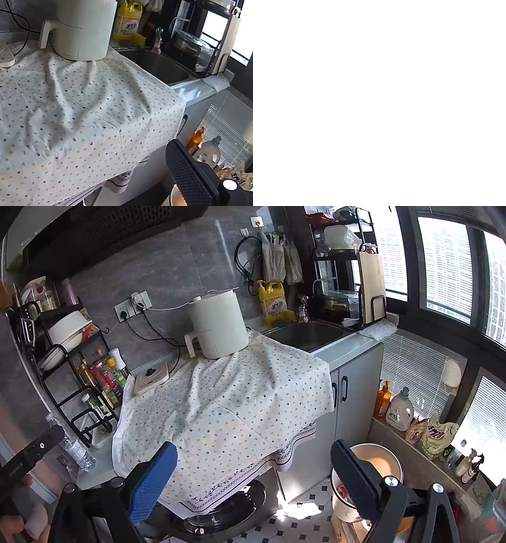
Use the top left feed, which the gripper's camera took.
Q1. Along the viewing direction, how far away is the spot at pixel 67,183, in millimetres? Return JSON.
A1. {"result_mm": 489}

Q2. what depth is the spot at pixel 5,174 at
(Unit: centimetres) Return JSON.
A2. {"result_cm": 34.1}

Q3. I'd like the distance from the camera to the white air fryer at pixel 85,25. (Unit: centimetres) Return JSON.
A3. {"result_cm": 67.5}

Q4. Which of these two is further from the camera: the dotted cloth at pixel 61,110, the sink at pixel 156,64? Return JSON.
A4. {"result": "sink"}

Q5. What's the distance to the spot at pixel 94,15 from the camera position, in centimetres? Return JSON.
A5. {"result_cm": 66.7}

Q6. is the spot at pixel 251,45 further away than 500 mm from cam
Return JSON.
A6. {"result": true}

